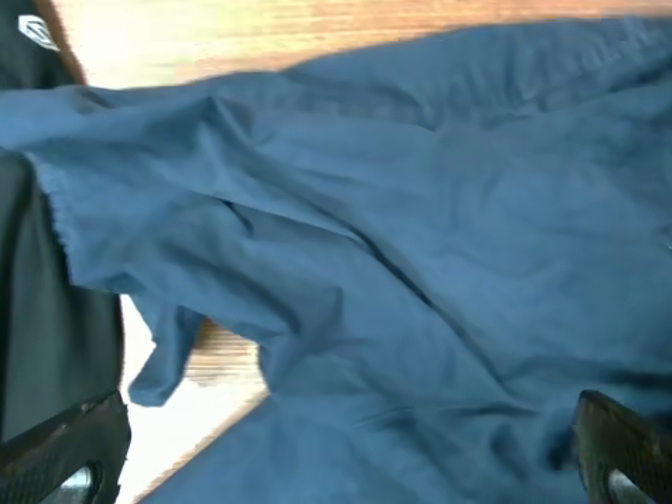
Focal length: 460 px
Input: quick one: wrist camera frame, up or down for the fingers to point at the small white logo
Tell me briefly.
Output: Head up to aim at the small white logo.
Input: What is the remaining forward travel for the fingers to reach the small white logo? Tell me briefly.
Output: 22.5 centimetres more.
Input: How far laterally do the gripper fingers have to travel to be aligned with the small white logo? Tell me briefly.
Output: 18.8 centimetres left or so.
